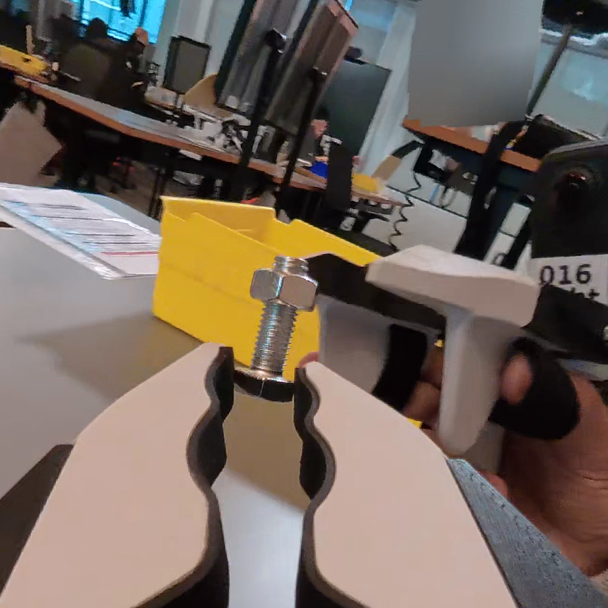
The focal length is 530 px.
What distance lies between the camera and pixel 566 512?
8.39 inches

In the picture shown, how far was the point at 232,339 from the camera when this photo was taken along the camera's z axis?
1.476 ft

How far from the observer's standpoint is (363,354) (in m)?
0.220

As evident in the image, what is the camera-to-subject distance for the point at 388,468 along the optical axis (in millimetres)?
88
